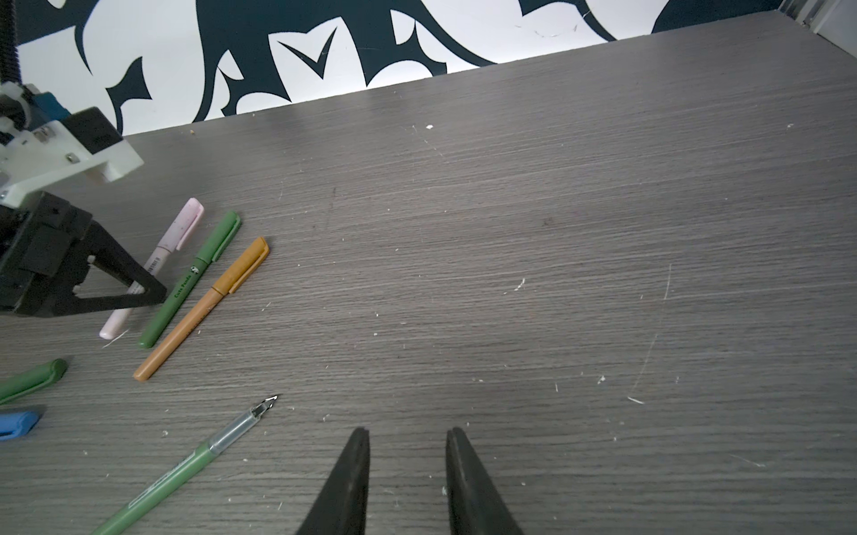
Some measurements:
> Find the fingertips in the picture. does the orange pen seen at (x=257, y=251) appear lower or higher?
Higher
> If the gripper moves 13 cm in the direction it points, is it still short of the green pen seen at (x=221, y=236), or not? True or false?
True
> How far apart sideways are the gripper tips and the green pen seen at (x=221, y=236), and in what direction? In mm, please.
182 mm to the left
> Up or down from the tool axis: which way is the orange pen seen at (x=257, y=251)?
Down
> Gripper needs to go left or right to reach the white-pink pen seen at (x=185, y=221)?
Left
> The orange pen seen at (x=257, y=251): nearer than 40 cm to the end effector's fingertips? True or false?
True
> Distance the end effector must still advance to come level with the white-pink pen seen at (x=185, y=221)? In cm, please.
24.0 cm
